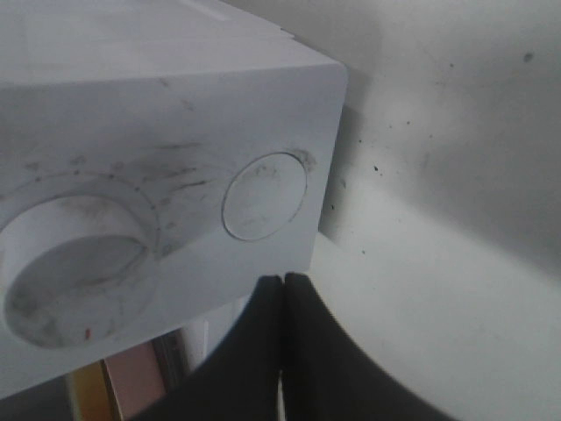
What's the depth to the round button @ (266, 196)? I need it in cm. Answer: 15.0
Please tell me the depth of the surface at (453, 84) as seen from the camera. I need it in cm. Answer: 13.6
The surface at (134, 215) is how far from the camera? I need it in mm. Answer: 121
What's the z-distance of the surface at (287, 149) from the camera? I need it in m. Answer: 0.145
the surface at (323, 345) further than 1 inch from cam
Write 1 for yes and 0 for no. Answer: 1
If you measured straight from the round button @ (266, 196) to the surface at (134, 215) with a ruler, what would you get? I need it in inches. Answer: 1.8
